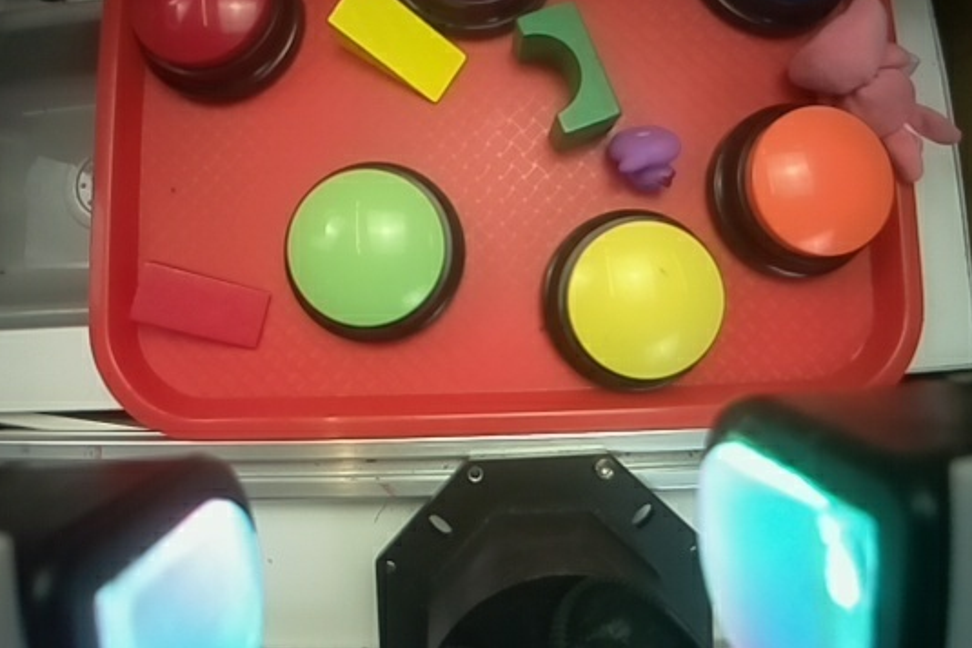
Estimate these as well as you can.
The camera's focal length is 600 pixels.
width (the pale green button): 7.9 cm
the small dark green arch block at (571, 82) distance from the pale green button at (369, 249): 12.7 cm
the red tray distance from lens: 29.0 cm
